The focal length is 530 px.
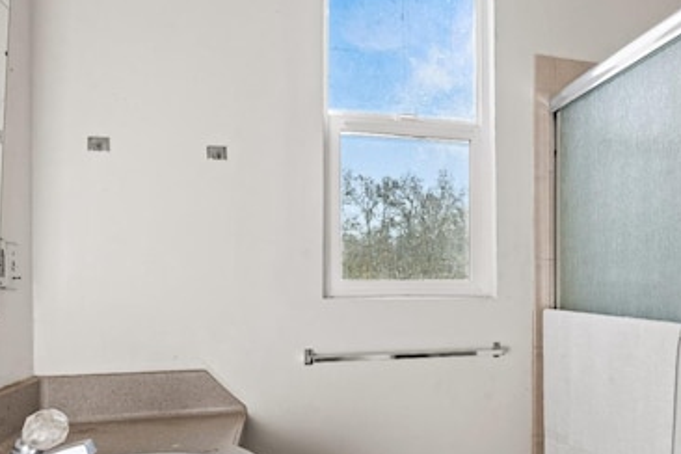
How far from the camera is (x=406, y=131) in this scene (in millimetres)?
1782

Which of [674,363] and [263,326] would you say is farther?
[263,326]

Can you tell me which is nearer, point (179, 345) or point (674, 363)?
point (674, 363)

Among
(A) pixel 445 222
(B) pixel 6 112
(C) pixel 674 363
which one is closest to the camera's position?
(C) pixel 674 363

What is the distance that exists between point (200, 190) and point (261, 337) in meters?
0.46

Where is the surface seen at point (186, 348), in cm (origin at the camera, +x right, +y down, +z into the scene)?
(-43, 36, 160)

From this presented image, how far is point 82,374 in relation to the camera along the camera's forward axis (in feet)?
5.14

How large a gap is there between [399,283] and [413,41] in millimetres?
823

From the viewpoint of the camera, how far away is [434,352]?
5.39ft

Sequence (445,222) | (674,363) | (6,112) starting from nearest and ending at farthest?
(674,363)
(6,112)
(445,222)

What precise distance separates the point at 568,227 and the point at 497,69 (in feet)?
1.92

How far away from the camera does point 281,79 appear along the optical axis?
1707 millimetres

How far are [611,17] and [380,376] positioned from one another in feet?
4.94

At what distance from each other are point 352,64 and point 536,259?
89 centimetres

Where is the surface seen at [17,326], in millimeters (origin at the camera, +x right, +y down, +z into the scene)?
(-805, 267, 1505)

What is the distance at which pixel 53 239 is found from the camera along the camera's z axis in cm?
161

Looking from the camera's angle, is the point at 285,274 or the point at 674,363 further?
the point at 285,274

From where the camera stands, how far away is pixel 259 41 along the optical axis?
1.71 meters

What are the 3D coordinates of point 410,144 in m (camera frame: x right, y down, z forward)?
(0.24, -0.27, 1.80)

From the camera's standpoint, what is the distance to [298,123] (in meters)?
1.70

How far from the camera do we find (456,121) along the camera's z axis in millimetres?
1807

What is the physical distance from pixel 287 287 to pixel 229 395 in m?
0.36

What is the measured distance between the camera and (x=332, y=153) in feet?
5.76
